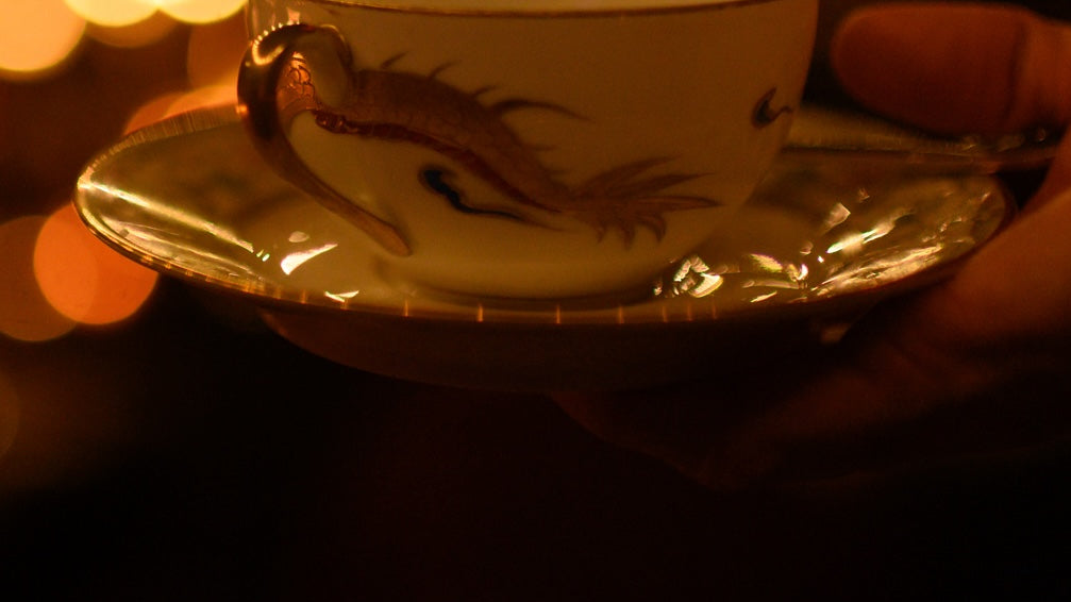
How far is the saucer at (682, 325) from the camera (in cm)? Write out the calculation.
Edges: (76, 202), (1013, 208)
Real size ~ 14.2 cm
Size in pixels = sqrt((1013 - 76)**2 + (208 - 202)**2) = 937 px
Focal length ~ 3290 px
Depth = focal length * real size / size in pixels = 3290 * 14.2 / 937 = 49.9 cm
